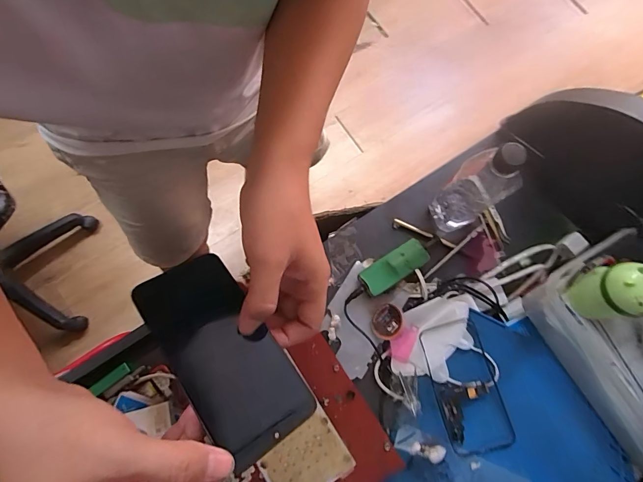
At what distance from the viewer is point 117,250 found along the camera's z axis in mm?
1408

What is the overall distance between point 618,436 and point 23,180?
1.720 metres

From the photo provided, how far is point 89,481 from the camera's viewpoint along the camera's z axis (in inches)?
7.69

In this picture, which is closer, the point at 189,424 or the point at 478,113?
the point at 189,424

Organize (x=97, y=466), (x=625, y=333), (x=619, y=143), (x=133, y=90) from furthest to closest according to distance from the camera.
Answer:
(x=619, y=143) > (x=625, y=333) > (x=133, y=90) > (x=97, y=466)

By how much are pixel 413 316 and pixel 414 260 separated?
77 mm

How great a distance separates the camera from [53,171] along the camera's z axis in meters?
1.415

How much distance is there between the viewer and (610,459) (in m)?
0.407

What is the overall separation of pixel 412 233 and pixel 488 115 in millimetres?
1246

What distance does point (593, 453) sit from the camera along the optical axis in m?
0.406

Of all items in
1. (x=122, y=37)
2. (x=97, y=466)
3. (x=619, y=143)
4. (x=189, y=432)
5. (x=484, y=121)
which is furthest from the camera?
(x=484, y=121)

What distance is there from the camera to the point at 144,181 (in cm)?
57.6

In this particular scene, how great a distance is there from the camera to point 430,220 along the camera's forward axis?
0.564 metres

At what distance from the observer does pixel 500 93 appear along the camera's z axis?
61.25 inches

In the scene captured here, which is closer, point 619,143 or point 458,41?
point 619,143

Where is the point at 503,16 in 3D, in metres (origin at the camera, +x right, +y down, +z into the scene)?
(0.788, -0.971, 1.615)

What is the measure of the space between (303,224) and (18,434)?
0.692ft

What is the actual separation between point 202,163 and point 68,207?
1101mm

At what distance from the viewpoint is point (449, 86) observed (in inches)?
62.97

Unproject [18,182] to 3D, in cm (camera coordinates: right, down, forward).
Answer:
(-106.8, -20.5, 131.5)

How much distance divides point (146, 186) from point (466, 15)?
1.673 metres

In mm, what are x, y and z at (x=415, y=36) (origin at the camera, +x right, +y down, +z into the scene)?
(417, -903, 1647)
